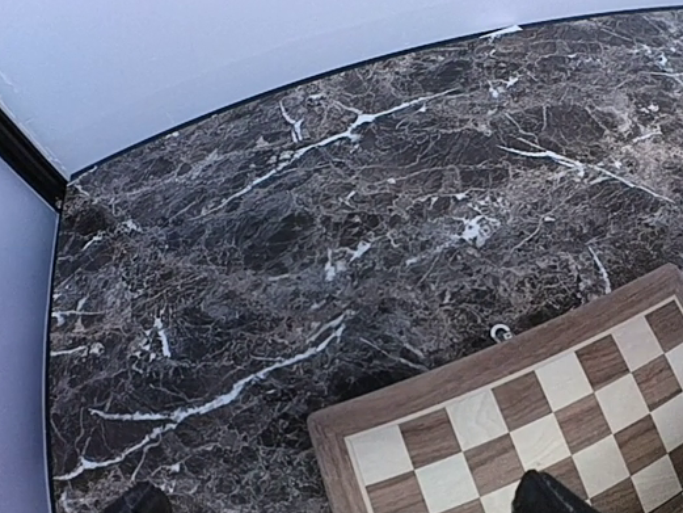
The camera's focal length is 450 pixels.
The photo places the spot at (623, 358) at a depth of ten inches.
Taking depth into account, the spot at (60, 21) and the spot at (522, 238) are nineteen inches apart.
The spot at (60, 21) is at a depth of fourteen inches.
Seen from the camera, the spot at (633, 398) lies at a depth of nine inches.
